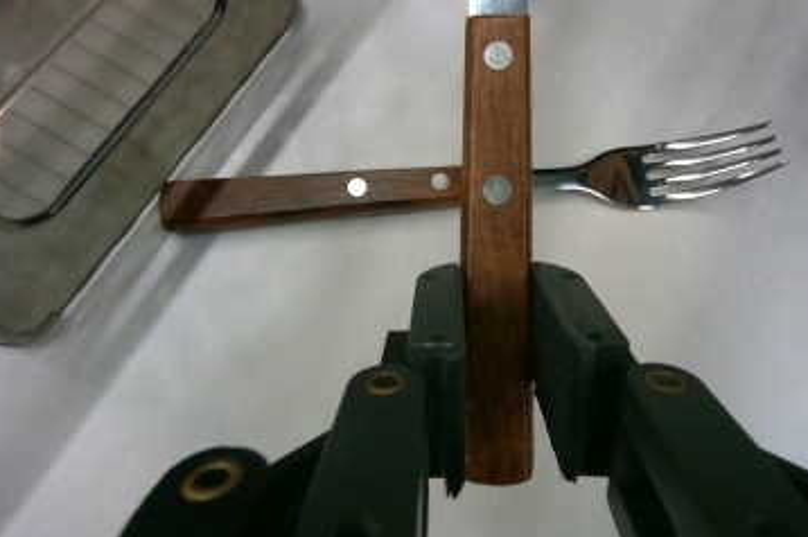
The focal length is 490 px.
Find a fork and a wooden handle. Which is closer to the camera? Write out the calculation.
Fork: at (644, 177), depth ≈ 17.6 cm
Wooden handle: at (497, 129), depth ≈ 9.0 cm
Compare the depths: 9.0 < 17.6
Closer: wooden handle
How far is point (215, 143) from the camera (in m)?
0.167
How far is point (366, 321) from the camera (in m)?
0.158
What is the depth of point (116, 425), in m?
0.144
